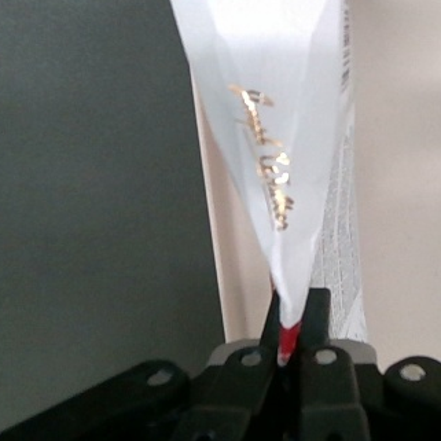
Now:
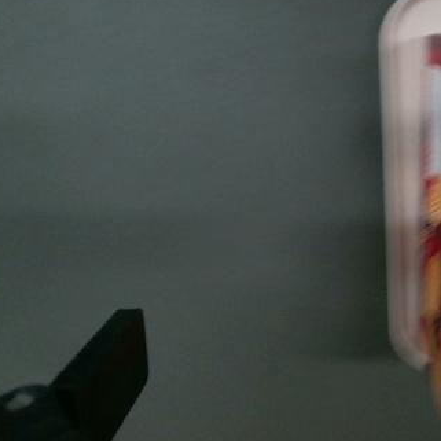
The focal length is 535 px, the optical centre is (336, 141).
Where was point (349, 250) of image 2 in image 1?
[165, 258]
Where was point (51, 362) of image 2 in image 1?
out of view
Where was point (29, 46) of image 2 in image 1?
out of view
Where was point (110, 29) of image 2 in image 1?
out of view
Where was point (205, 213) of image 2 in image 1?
out of view
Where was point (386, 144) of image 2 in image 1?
[203, 114]
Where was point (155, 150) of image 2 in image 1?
out of view
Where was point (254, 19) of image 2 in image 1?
out of view
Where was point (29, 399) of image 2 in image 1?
on the gripper
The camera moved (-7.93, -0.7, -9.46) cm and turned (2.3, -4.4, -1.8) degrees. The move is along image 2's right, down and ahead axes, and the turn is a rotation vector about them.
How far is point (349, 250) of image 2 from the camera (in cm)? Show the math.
In image 1: (165, 258)
Lens distortion: small
Without the rotation = (165, 258) rotated by (-2.3, 4.4, 1.8) degrees = (204, 273)
Parallax in x = 204 − 349 = -145 px
Pixels from centre = 204 − 336 = -132 px
Depth = (focal length × move right − pixels from centre × move ahead) / parallax = (535 × (-7.93) − (-132) × (-9.46)) / (-145) = (-4242.55 − 1248.72) / (-145) = -5491.27 / (-145) = 37.9 cm
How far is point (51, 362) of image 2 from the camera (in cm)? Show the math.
In image 1: out of view, so can't triangulate
Depth ≈ 39.4 cm
